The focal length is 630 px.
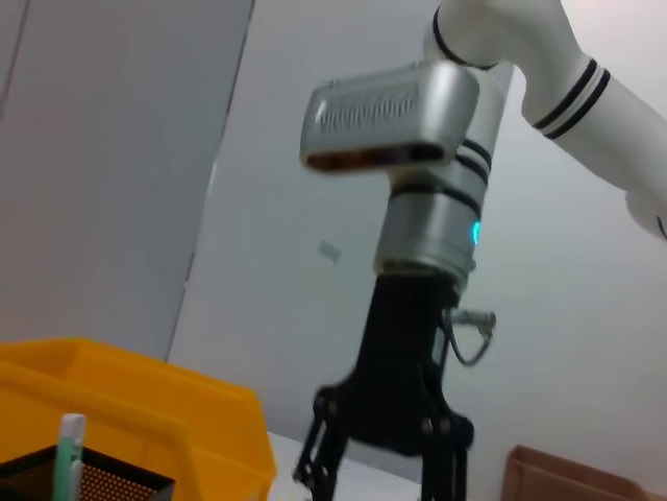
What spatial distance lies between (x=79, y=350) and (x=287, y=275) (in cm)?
40.1

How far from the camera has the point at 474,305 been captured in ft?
8.465

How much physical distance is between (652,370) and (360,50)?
2.161 m

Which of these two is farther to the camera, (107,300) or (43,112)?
(107,300)

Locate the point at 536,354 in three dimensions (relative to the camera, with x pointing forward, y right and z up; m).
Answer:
(2.553, 0.836, -0.404)

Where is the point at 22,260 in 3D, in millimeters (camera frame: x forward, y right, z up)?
(618, -293, -7)

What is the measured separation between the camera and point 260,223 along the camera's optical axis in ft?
3.111

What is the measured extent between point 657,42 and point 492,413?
155.8 centimetres

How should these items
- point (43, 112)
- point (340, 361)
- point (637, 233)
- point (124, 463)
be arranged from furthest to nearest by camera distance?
point (637, 233)
point (340, 361)
point (43, 112)
point (124, 463)

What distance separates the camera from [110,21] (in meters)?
0.660

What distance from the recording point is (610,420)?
8.400 ft

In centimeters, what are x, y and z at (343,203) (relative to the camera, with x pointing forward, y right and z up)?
(93.9, 2.5, 7.4)

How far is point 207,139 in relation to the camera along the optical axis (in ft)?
2.999

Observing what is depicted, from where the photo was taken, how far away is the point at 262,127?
3.118ft

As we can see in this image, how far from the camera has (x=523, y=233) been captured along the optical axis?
8.327 ft

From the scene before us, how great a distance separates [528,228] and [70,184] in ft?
7.082

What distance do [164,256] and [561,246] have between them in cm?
200.5

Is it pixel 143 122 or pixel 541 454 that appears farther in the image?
pixel 541 454

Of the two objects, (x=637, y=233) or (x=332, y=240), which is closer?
(x=332, y=240)

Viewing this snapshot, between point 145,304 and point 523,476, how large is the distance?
2160 millimetres

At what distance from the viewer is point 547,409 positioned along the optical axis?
100.71 inches

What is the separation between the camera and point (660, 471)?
2.610 m

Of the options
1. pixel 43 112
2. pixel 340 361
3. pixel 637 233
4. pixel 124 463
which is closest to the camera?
pixel 124 463
